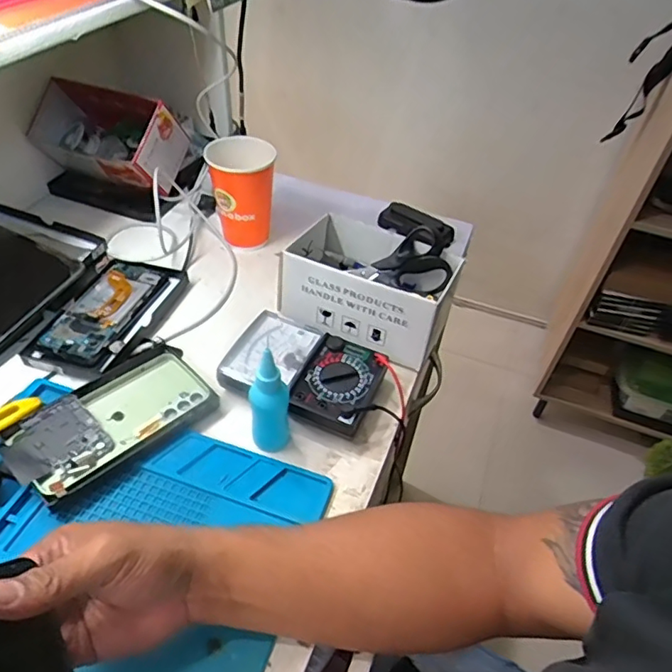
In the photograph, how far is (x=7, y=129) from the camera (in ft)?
2.40

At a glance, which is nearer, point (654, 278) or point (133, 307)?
point (133, 307)

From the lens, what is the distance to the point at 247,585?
1.199ft

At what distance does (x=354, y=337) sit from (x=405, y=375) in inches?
2.80

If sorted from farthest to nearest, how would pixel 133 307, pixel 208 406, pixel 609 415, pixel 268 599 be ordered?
pixel 609 415
pixel 133 307
pixel 208 406
pixel 268 599

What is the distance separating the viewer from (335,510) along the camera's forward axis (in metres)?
0.48

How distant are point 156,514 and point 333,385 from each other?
7.72 inches

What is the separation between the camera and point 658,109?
0.94 meters

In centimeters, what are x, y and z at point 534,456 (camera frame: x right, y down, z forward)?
(51.7, 31.3, 140.7)

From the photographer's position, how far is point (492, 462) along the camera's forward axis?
4.643 ft

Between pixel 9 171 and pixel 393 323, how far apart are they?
1.932 ft

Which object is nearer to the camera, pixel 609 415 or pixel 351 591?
pixel 351 591

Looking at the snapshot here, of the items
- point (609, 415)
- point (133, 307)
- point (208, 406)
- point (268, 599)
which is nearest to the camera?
point (268, 599)

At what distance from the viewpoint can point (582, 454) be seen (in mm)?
1400

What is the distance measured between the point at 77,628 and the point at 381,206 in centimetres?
65.0

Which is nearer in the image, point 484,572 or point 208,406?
point 484,572

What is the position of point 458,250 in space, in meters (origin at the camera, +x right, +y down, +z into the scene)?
(0.176, -0.123, 0.776)

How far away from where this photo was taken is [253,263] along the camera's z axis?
71.7cm

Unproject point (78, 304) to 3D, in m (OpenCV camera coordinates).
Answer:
(-0.295, -0.036, 0.619)

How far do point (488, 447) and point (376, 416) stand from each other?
39.26 inches

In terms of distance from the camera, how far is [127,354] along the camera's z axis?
0.58 m

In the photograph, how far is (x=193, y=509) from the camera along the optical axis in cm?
47.0

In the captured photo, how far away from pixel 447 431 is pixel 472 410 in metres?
0.10
